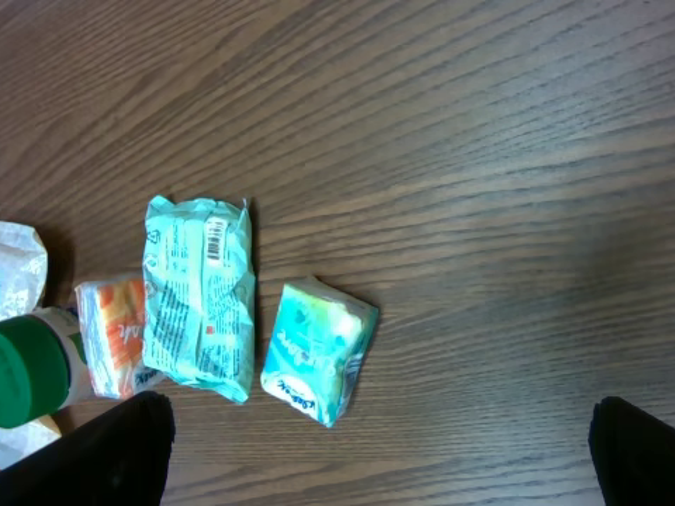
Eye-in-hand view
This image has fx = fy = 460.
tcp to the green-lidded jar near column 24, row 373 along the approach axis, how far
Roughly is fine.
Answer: 0.14 metres.
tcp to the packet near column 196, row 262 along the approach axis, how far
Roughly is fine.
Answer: 0.19 metres.
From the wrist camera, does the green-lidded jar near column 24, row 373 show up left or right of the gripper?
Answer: Left.
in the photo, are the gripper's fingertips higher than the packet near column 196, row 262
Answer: No.
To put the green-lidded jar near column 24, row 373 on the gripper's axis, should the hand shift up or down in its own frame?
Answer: Down.
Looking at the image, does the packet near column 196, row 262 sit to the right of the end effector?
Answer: No.
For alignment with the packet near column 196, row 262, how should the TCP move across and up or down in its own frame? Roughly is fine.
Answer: Left: 0.12 metres; down: 0.06 metres.
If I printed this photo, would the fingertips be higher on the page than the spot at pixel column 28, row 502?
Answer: Yes.
